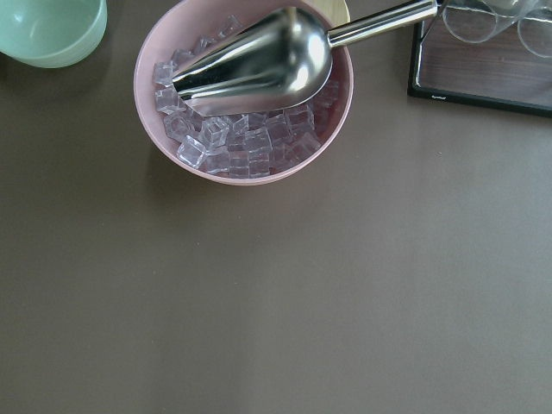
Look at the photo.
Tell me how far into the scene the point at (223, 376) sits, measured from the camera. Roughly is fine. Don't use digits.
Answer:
sixteen inches
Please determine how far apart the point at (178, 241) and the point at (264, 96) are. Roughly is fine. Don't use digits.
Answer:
seven inches
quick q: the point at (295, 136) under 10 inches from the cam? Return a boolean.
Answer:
false
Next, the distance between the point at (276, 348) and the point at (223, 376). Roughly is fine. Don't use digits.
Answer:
two inches
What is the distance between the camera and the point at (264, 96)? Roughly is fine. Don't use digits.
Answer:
fourteen inches
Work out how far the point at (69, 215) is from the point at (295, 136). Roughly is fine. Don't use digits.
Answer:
ten inches
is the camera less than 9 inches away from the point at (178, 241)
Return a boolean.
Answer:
false
